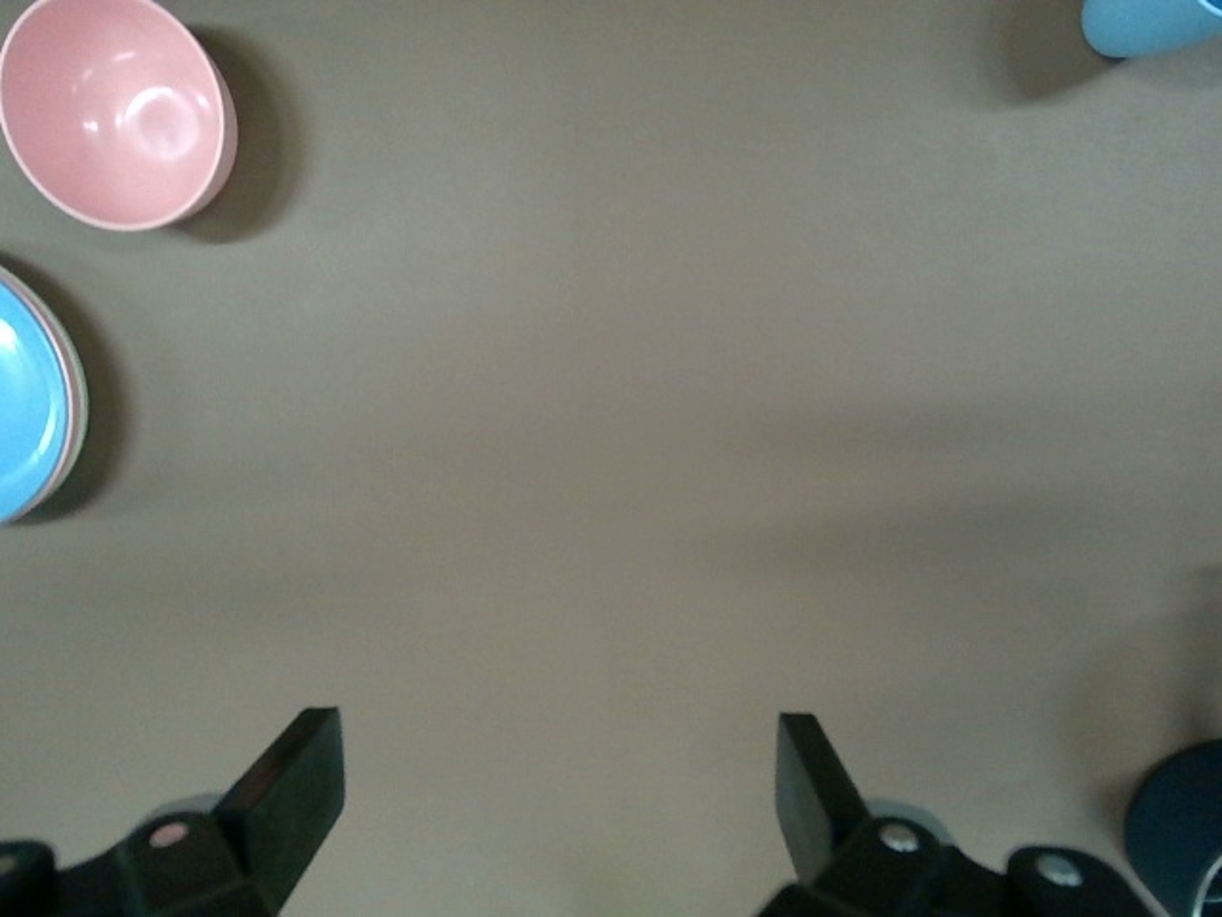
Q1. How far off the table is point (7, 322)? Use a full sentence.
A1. Relative to the table, the height of point (7, 322) is 1.5 centimetres.

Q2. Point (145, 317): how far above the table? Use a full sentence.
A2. Point (145, 317) is 0.0 centimetres above the table.

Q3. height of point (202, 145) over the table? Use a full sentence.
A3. Point (202, 145) is 1.5 centimetres above the table.

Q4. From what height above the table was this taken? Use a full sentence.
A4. The camera is 52.1 centimetres above the table.

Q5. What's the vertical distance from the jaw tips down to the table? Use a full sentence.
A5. To bring its tips level with the table, the hand must descend 37.5 centimetres.

